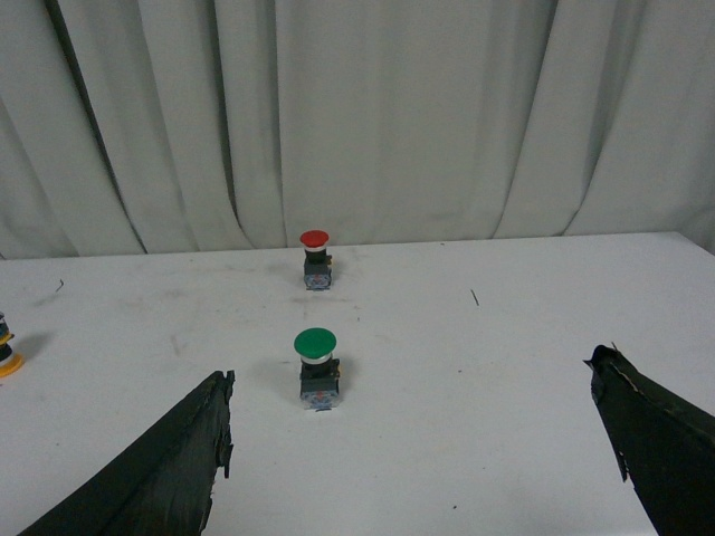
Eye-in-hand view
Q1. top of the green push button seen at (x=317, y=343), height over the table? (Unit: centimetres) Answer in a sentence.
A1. It reaches 7.4 centimeters.

